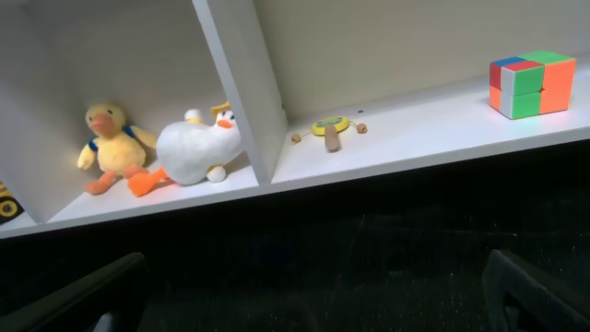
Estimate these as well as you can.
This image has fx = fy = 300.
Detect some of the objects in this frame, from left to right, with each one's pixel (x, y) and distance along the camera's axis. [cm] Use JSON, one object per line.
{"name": "yellow plush duck", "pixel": [119, 152], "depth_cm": 44.1}
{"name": "white plush duck", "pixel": [189, 151], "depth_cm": 34.5}
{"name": "yellow rattle drum", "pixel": [329, 128], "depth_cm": 38.4}
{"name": "colorful puzzle cube", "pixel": [538, 82], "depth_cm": 28.3}

